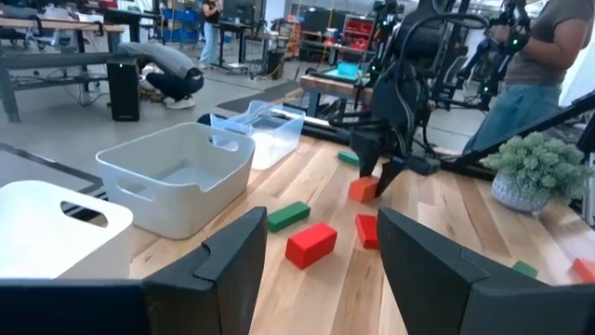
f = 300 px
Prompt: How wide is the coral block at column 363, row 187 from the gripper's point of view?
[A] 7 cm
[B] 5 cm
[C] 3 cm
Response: B

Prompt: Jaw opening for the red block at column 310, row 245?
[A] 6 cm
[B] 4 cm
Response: B

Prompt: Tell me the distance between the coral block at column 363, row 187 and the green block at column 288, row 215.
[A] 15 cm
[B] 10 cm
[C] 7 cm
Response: A

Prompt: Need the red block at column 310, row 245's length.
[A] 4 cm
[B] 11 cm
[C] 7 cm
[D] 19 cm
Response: C

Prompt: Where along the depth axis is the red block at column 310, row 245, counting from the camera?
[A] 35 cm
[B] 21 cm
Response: A

